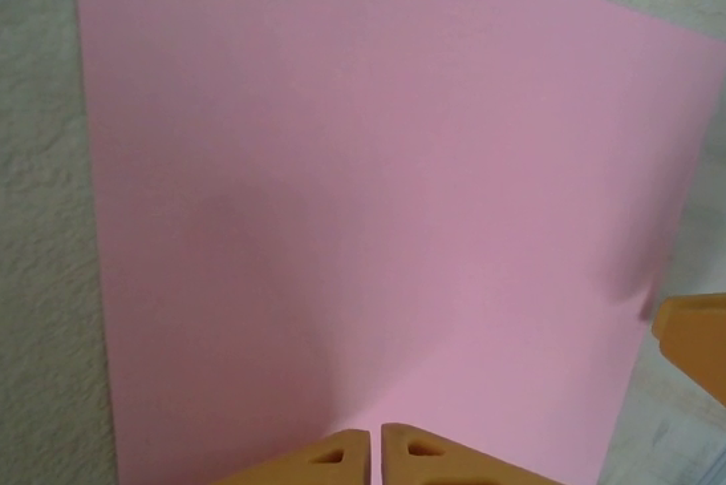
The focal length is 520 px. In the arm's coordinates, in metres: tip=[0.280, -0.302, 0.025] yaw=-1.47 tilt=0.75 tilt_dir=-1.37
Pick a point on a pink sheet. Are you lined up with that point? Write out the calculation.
Pink sheet: at (392, 168)
Going straight down, the gripper lands at: (342, 424)
Offset right in the picture ~ 0.010 m
Offset up in the picture ~ 0.048 m
Picture right, in the arm's axes = (cos(yaw), sin(yaw)) = (cos(-1.47), sin(-1.47)) = (0.101, -0.995)
Picture up, in the arm's axes = (-sin(yaw), cos(yaw)) = (0.995, 0.101)
Move = offset right * picture right + offset up * picture up = 0.010 * (0.101, -0.995) + 0.048 * (0.995, 0.101) = (0.049, -0.005) m
New position = tip + move = (0.280, -0.302) + (0.049, -0.005) = (0.329, -0.307) m
Distance to move = sqrt(0.049**2 + (-0.005)**2) = 0.049 m
Lined up (within 0.02 m)? 0.049 >= 0.02, so no
